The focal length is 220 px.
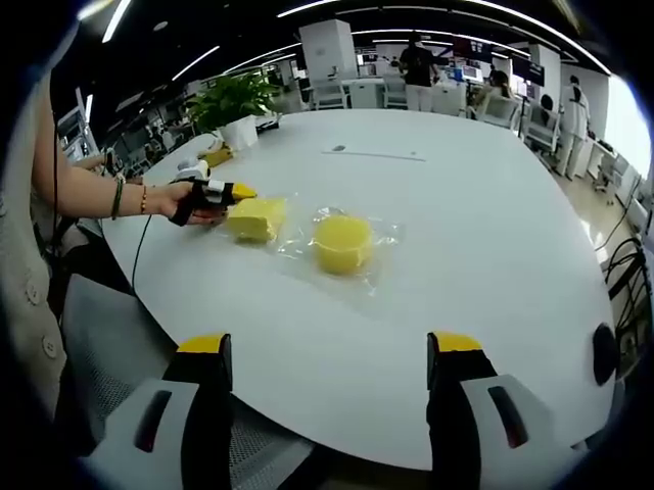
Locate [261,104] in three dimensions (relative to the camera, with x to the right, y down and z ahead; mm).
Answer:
(-263, -535, 689)

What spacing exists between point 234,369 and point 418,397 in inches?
8.04

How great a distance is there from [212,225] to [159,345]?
27.6cm

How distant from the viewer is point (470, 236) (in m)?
0.283

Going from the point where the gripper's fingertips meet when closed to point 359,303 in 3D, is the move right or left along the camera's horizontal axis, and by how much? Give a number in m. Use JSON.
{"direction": "right", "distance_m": 0.025}

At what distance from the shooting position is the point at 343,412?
0.160 metres

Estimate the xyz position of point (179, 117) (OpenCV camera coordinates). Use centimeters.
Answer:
(-408.3, -339.0, 411.1)

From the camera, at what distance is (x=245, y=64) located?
160.57 inches

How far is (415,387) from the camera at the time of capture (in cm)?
16.5

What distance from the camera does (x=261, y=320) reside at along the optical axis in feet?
0.817

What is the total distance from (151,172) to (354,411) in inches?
68.28

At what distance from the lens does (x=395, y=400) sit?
0.159 metres

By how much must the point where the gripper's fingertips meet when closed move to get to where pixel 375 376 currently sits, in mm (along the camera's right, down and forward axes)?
(36, 80, 55)

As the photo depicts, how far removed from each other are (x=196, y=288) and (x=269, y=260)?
0.447ft

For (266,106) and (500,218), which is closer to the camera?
(500,218)

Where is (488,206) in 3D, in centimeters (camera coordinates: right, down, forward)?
(30.3, -6.6, 32.2)

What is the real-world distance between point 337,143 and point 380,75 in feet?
17.588

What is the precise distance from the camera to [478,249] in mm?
263

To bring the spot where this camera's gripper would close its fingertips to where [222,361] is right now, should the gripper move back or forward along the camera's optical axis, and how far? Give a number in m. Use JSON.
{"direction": "back", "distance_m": 0.053}

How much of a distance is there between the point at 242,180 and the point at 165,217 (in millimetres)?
274

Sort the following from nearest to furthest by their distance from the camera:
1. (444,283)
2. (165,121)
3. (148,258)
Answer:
1. (444,283)
2. (148,258)
3. (165,121)

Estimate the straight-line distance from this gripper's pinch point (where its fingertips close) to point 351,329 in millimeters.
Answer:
107

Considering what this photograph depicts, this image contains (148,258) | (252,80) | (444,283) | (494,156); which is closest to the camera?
(444,283)

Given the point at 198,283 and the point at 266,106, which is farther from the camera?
the point at 266,106

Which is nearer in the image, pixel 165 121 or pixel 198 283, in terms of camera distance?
pixel 198 283

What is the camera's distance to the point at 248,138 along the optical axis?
29.78 inches

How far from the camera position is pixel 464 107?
2205mm
